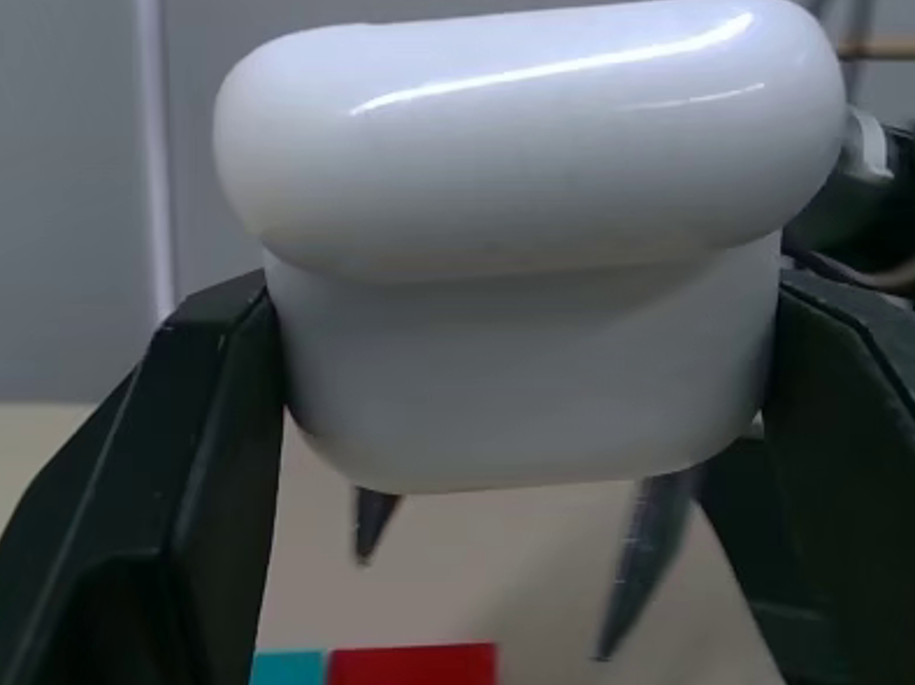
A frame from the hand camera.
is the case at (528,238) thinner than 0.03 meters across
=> No
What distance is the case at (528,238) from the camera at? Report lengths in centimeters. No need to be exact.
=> Around 7 centimeters
